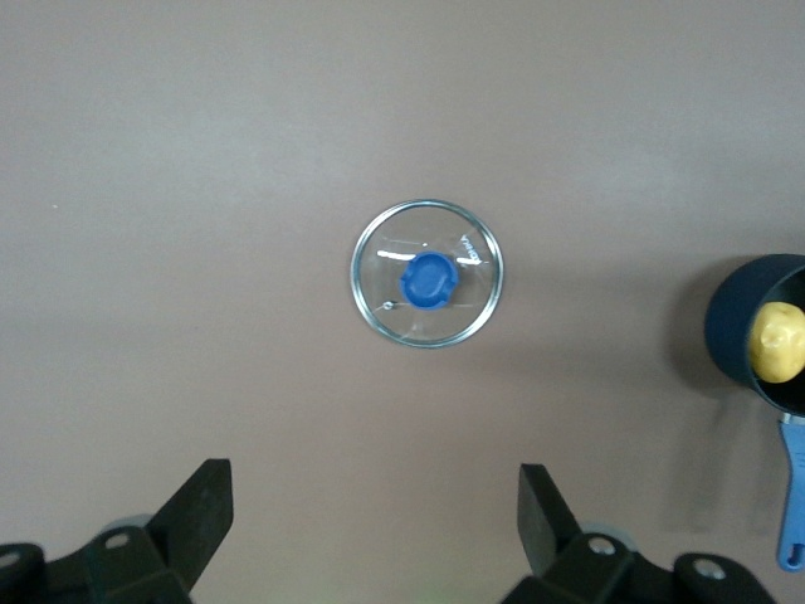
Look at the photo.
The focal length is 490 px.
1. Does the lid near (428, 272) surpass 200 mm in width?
No.
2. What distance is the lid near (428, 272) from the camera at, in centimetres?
Estimated at 50.8 cm.
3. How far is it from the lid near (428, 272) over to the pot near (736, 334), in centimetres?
Around 33.5 cm, point to point.
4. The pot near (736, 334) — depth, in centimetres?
About 51.5 cm from the camera.
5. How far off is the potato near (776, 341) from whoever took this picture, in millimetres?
About 511 mm from the camera.
